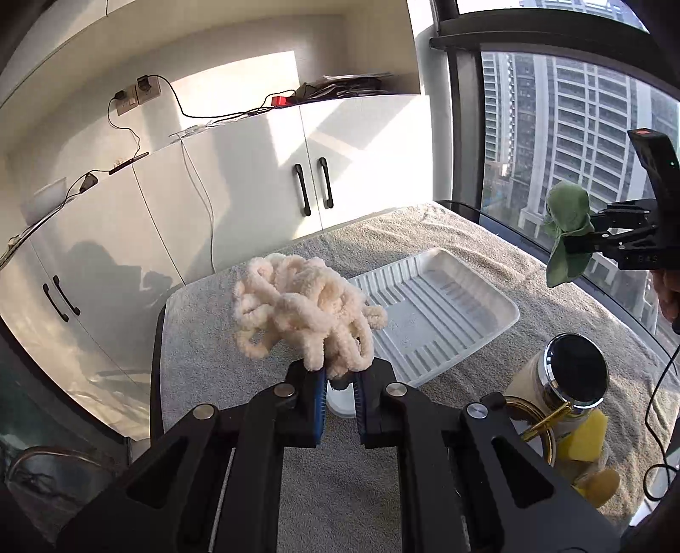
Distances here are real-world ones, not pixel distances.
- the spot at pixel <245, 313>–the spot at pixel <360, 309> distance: 4.2 cm
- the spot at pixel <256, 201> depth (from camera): 55.8 cm
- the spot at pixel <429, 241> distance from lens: 50.1 cm
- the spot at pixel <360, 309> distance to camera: 9.8 cm
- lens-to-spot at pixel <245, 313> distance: 8.8 cm
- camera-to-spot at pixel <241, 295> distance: 9.3 cm
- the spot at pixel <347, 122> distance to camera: 55.1 cm
